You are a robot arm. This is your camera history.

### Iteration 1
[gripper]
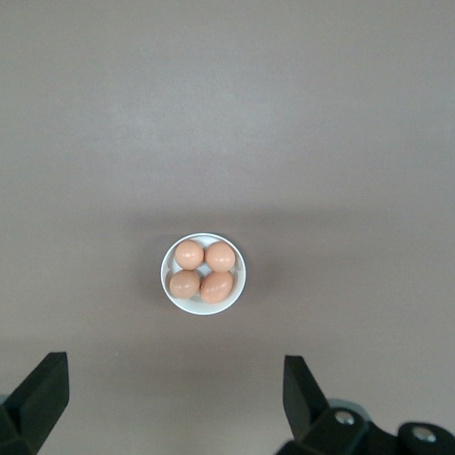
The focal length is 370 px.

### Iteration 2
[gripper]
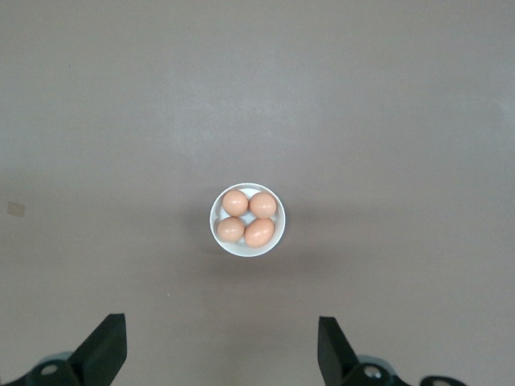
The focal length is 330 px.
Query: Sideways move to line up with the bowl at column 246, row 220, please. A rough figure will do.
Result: right: 14 mm
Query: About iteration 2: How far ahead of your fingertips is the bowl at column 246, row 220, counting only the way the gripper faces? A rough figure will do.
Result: 370 mm
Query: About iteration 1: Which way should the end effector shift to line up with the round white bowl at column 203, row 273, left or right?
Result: right
